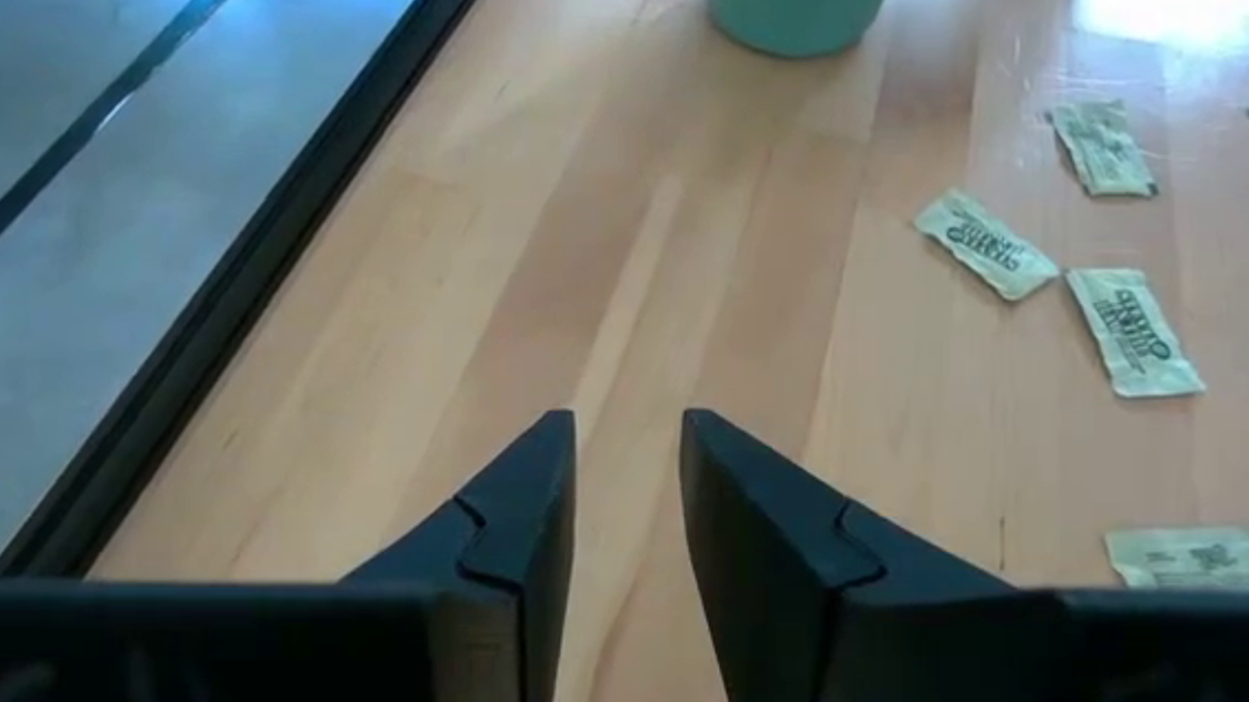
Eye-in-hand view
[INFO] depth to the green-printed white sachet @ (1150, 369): 29.1 cm.
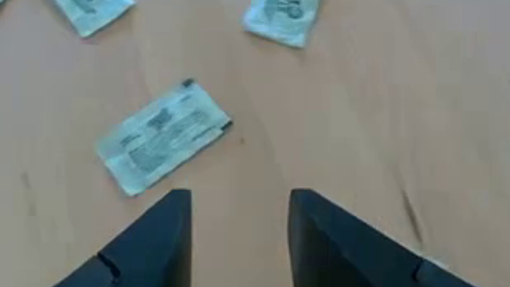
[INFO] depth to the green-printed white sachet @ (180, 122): 25.8 cm.
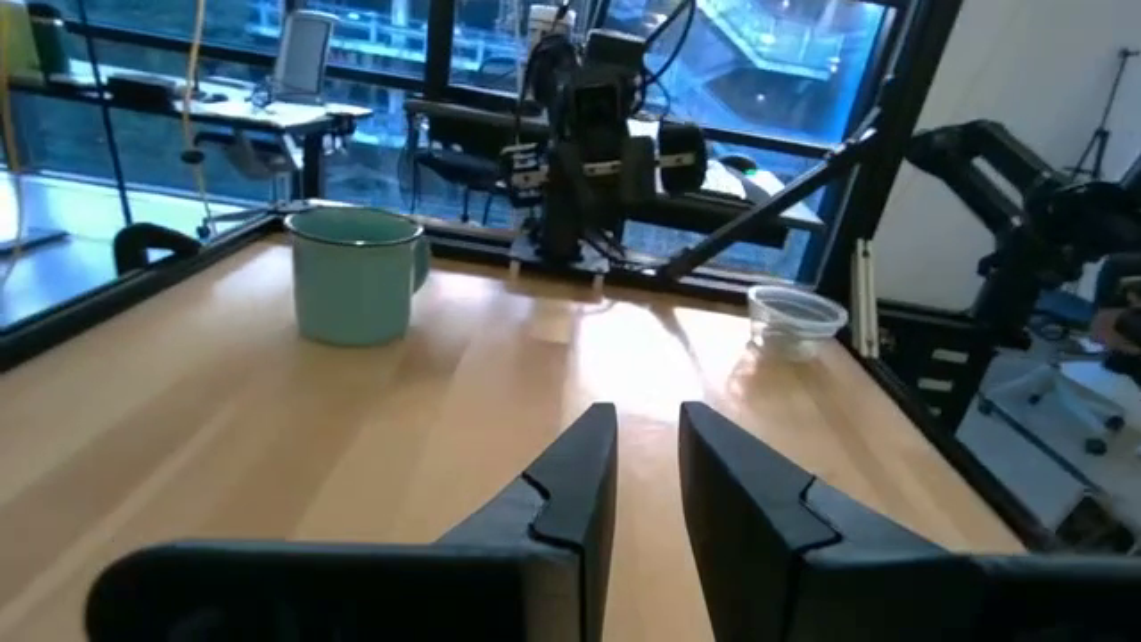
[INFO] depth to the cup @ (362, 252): 45.6 cm.
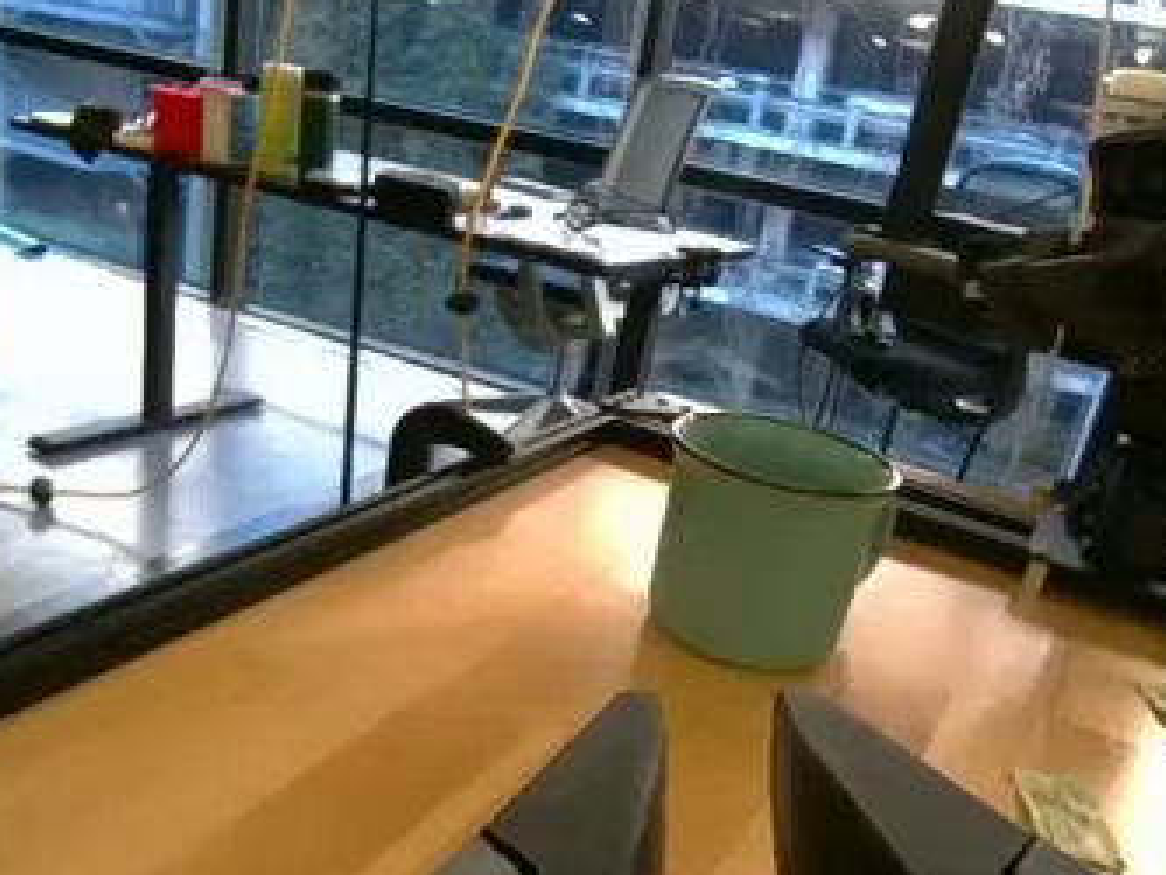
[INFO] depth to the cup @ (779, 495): 50.1 cm.
